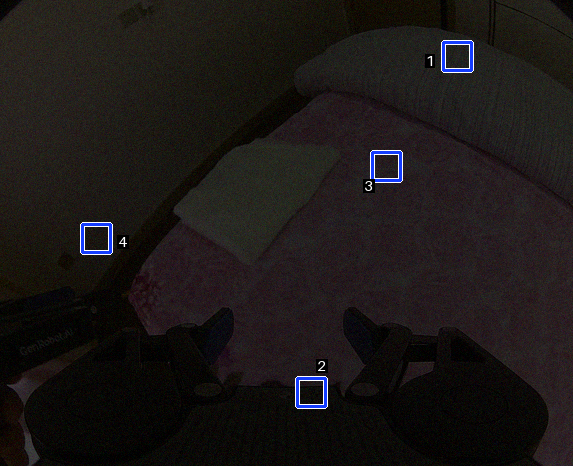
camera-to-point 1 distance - 46 cm
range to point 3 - 54 cm
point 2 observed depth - 6 cm
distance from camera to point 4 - 114 cm
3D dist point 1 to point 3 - 43 cm
